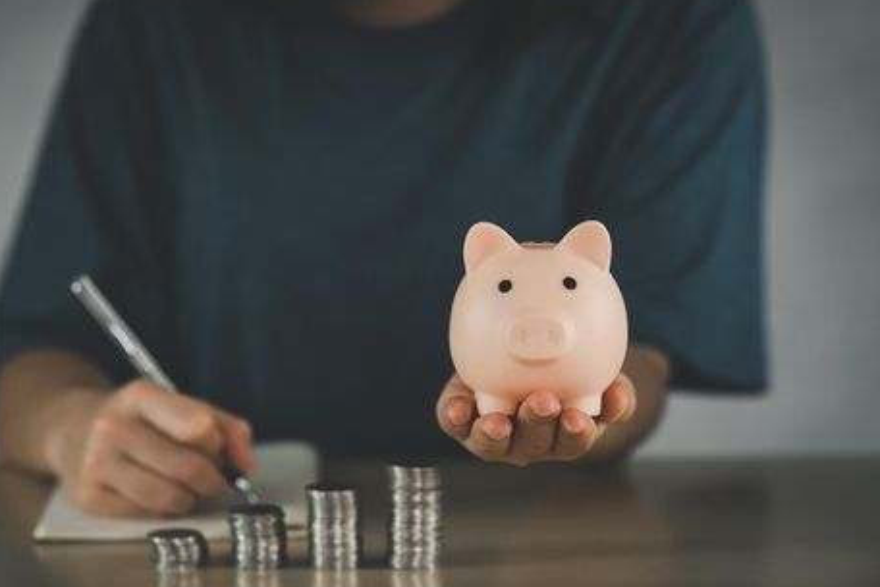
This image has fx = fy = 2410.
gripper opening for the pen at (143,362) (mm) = 11
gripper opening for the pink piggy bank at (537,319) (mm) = 77
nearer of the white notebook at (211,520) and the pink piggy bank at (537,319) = pink piggy bank
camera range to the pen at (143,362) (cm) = 138
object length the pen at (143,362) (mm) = 159
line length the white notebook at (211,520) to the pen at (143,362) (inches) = 5
